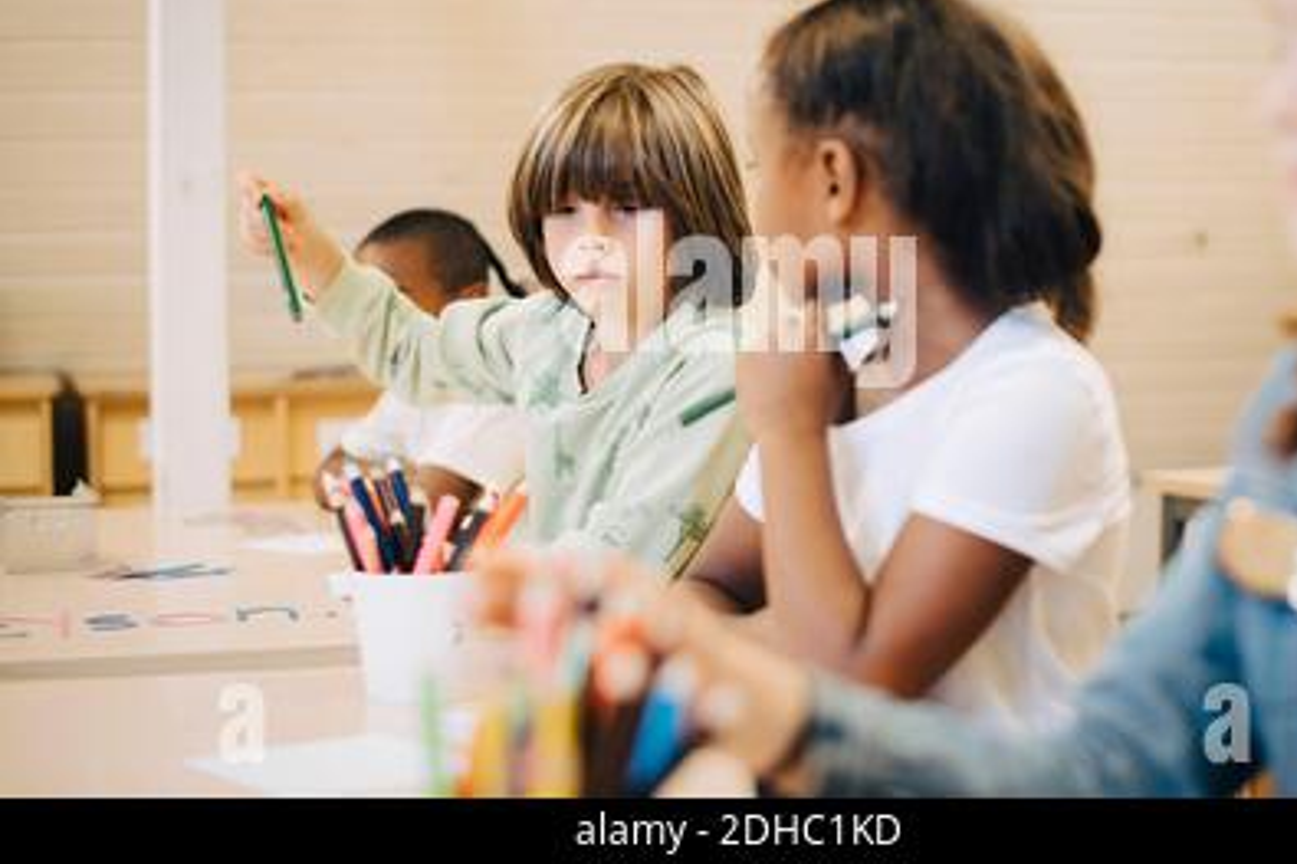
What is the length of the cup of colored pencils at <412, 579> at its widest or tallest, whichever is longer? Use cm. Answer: 18.1 centimeters
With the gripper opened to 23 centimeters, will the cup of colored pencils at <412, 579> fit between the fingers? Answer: yes
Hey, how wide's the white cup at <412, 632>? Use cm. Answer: 10.2 centimeters
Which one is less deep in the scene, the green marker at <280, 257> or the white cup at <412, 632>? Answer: the white cup
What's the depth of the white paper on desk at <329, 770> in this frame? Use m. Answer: 2.083 meters
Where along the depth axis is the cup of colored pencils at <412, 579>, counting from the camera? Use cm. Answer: 223.8 centimeters
